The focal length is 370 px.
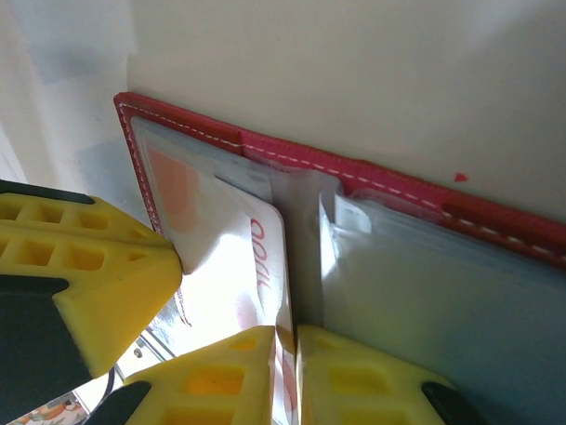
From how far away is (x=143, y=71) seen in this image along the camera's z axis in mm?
97

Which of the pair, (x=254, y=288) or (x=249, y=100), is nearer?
(x=249, y=100)

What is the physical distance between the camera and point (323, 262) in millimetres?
75

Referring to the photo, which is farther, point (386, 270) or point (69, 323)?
point (69, 323)

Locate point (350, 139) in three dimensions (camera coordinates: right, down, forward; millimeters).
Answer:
(11, -12, 61)

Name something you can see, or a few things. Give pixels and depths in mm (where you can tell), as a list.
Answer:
- clear sleeves (432, 277)
- orange-marked card (171, 186): 102 mm
- whitish card (250, 258): 91 mm

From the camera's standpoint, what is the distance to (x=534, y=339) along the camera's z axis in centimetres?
5.2

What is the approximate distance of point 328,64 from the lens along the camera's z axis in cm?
5.7

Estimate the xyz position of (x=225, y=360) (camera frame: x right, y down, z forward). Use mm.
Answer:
(-11, 29, 72)

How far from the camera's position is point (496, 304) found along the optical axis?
53 mm

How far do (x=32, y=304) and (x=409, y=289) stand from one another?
87 millimetres

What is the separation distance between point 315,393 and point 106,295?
6.6 centimetres

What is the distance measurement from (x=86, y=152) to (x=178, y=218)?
0.088 metres

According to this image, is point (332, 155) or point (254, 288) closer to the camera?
point (332, 155)

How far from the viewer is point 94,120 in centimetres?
14.1

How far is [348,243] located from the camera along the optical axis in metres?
0.067

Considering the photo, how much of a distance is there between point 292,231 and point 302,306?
21 mm

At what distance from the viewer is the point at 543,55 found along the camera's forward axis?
0.038 meters
